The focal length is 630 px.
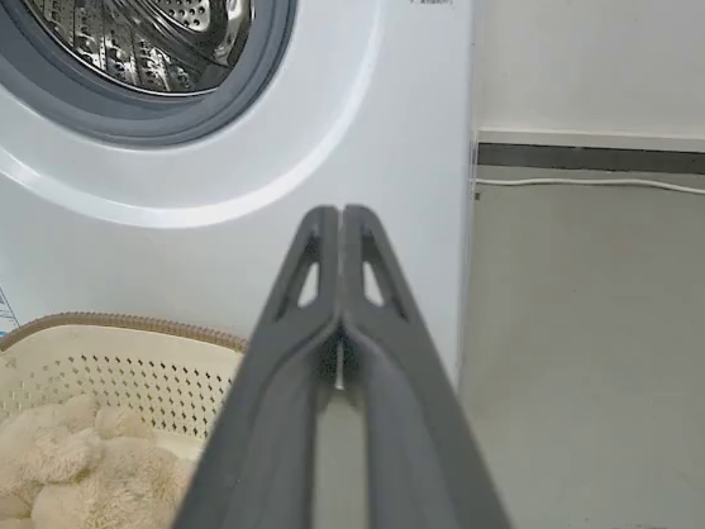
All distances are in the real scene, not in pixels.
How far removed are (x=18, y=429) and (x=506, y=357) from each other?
52.7cm

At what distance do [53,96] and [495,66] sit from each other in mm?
672

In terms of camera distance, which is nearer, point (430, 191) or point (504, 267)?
point (430, 191)

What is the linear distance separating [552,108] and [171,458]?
0.775m

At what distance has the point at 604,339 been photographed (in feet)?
2.569

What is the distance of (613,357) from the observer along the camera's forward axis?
76.0cm

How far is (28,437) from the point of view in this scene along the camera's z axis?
0.554 metres

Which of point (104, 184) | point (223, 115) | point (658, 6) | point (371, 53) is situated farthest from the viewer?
point (658, 6)

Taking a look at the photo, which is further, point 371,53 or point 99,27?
point 99,27

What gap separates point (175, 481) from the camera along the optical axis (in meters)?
0.568

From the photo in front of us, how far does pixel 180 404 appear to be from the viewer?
2.169ft

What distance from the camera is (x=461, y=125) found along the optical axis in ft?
1.522

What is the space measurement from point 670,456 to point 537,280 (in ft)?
0.920

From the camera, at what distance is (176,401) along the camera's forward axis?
26.04 inches

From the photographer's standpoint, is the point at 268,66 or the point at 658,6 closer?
the point at 268,66

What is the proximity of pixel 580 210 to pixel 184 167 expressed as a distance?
2.177 ft

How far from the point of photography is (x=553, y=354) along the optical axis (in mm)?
769

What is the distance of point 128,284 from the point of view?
26.18 inches

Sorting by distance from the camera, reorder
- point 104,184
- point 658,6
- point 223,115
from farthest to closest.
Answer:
point 658,6 → point 104,184 → point 223,115

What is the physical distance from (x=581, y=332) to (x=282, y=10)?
0.551 m

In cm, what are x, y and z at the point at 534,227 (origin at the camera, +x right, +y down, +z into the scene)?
(27.7, -6.0, 96.3)

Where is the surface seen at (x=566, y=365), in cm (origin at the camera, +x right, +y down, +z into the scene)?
(24.8, 11.4, 75.6)

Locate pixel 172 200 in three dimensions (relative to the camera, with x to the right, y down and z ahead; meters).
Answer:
(-0.174, -0.063, 0.595)
